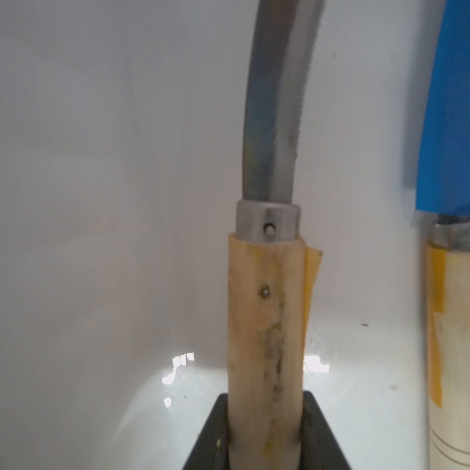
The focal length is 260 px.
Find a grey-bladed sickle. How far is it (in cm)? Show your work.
Position in the image: (287, 23)
Opposite edges: (246, 93), (302, 102)
Size in pixels = sqrt((302 - 246)^2 + (102 - 93)^2) = 57 px
Real size ≈ 1.3 cm
Depth = focal length * real size / size in pixels = 260 * 1.3 / 57 = 5.9 cm
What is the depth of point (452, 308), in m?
0.10
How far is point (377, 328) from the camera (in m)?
0.11
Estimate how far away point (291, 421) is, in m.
0.08
